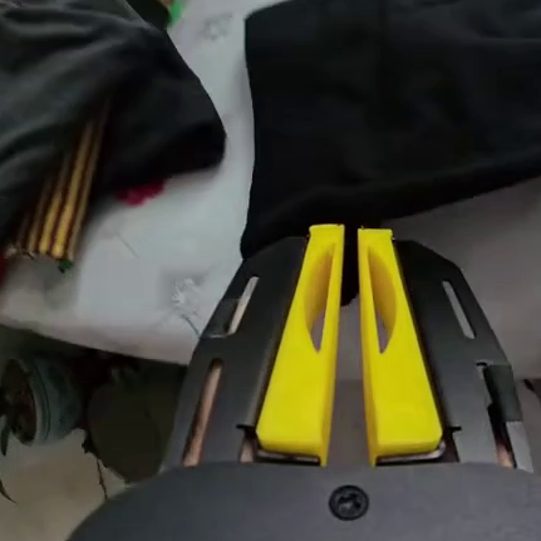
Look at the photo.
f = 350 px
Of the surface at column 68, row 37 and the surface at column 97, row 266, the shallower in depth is the surface at column 68, row 37.
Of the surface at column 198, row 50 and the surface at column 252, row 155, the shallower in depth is the surface at column 252, row 155.
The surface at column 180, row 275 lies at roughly 28.7 cm from the camera.
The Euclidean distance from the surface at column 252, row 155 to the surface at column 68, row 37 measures 20.3 cm.
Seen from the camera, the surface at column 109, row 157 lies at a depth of 30.7 cm.
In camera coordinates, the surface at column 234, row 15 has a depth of 31.1 cm.
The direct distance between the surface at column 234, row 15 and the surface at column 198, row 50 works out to 5.2 cm.
